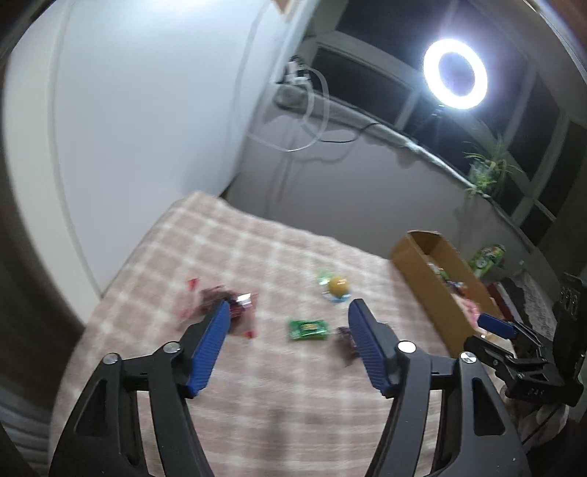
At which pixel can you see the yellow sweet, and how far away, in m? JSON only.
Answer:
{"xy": [338, 286], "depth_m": 0.276}

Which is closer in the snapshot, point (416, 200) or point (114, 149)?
point (114, 149)

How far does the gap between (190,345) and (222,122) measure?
0.419 metres

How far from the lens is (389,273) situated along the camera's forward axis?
35.9 cm

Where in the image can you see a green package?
[488,257]

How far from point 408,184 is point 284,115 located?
462 millimetres

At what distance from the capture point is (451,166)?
2.155 feet

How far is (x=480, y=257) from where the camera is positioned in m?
0.767

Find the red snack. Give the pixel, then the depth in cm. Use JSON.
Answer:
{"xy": [234, 302], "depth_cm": 19.3}

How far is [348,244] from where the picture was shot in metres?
0.844

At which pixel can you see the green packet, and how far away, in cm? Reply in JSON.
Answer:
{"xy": [307, 329], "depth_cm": 22.7}

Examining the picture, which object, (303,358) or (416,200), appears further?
(416,200)

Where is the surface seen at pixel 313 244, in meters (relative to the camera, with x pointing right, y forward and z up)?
(0.036, 0.339, -0.002)

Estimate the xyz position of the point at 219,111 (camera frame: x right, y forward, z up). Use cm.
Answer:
(-12.3, 33.5, 23.3)

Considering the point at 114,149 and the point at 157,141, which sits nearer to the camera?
the point at 114,149

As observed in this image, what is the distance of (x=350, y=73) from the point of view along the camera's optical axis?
3.411ft

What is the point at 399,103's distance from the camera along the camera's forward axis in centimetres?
109.4

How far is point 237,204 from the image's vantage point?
0.799m

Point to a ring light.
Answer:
[455,73]

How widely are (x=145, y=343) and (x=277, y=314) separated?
140mm

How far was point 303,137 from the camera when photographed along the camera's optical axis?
62.7cm

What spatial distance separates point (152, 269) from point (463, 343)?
1.412ft
